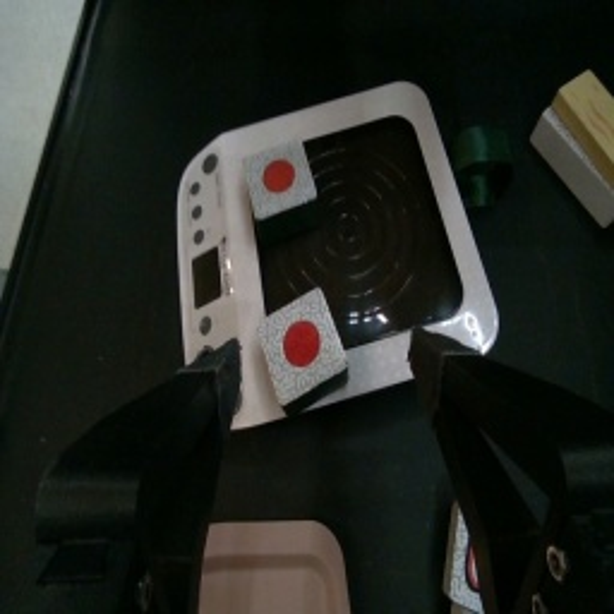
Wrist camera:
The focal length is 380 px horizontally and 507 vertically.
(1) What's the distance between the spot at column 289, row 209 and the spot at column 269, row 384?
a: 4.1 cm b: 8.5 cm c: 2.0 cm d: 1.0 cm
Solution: b
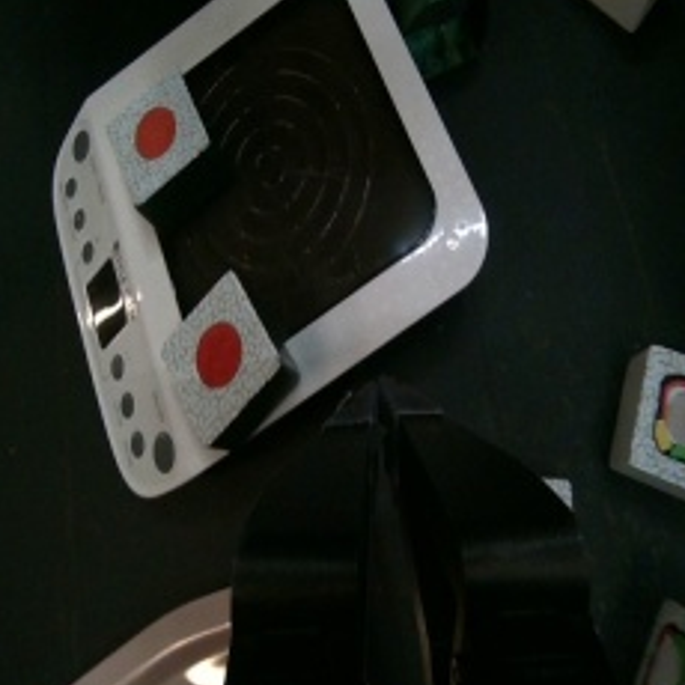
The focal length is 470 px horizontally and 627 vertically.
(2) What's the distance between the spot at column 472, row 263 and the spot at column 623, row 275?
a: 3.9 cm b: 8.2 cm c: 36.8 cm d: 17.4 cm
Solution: b
